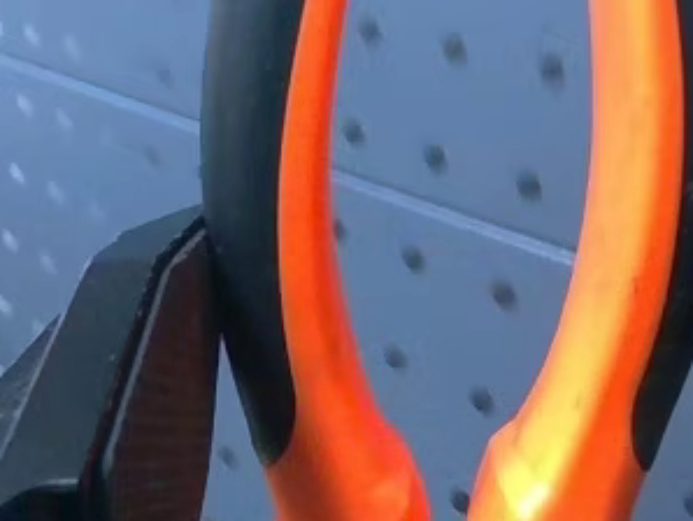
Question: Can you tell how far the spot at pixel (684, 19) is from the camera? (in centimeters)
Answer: 8.0

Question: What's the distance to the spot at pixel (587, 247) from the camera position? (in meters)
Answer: 0.087

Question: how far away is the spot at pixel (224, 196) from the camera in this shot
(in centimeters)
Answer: 8.5

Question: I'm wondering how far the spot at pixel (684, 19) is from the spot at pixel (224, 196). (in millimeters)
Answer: 45

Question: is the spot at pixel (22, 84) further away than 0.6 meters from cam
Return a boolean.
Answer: false

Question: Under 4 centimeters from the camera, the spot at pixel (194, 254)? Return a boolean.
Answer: false

